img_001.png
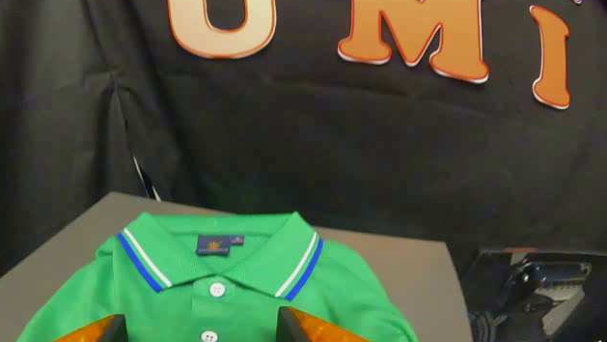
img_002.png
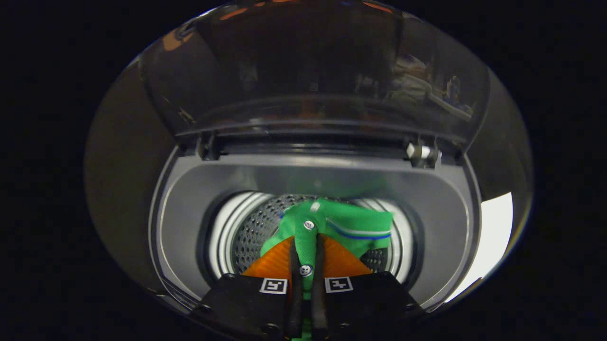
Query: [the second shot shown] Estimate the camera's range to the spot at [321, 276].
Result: 7.7 centimetres
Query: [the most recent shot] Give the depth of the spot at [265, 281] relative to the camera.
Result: 6.5 centimetres
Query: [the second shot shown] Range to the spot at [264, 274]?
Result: 7.8 centimetres
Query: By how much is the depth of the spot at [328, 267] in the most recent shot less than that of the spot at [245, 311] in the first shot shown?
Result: 8.1 centimetres
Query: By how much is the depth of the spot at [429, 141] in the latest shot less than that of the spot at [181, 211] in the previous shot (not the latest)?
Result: 23.7 centimetres
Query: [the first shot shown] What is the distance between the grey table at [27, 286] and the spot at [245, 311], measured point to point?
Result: 19.6 centimetres
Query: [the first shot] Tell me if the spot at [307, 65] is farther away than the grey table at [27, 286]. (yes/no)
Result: yes
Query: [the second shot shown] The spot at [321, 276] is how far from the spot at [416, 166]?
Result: 12.8 centimetres
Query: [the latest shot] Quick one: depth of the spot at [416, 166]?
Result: 11.7 centimetres
